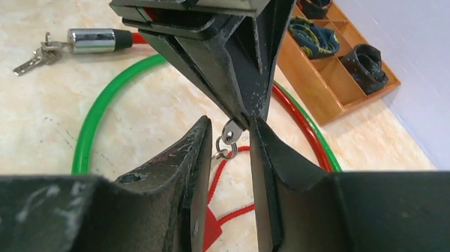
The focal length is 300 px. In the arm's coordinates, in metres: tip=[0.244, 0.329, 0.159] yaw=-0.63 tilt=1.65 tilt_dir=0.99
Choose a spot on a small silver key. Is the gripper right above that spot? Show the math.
Small silver key: at (42, 57)
Where the gripper would land: (232, 122)
Gap right in the picture ≈ -0.123 m
Gap up in the picture ≈ 0.117 m
Picture right, in the arm's axes = (cos(yaw), sin(yaw)) = (cos(-0.63), sin(-0.63)) = (0.808, -0.589)
Picture up, in the arm's axes = (-sin(yaw), cos(yaw)) = (0.589, 0.808)
Move = gap right × picture right + gap up × picture up = -0.123 × (0.808, -0.589) + 0.117 × (0.589, 0.808) = (-0.030, 0.167) m
Target = tip + move = (0.244, 0.329) + (-0.030, 0.167) = (0.214, 0.496) m
Distance to move = √((-0.030)² + 0.167²) = 0.170 m
Lined up (within 0.02 m)? 0.170 ≥ 0.02, so no
